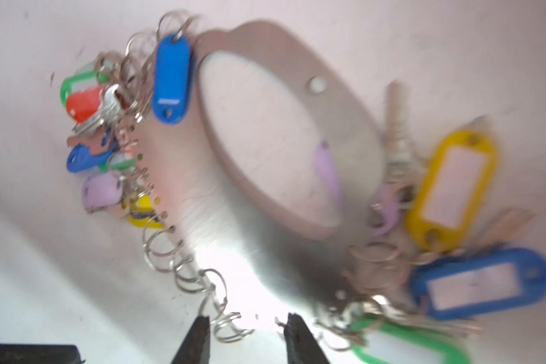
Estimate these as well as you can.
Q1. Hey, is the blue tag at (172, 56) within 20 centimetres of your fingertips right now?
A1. yes

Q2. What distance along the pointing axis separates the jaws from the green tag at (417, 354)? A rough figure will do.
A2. 1 centimetre

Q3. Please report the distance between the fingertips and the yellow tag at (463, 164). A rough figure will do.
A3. 11 centimetres

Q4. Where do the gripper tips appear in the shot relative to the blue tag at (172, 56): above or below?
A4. below

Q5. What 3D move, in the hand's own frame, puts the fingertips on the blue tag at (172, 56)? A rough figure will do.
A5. left by 4 centimetres; up by 7 centimetres; forward by 11 centimetres

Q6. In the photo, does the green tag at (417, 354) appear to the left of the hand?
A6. no

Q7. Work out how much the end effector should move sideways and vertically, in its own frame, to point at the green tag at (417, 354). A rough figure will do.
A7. right by 8 centimetres; down by 3 centimetres

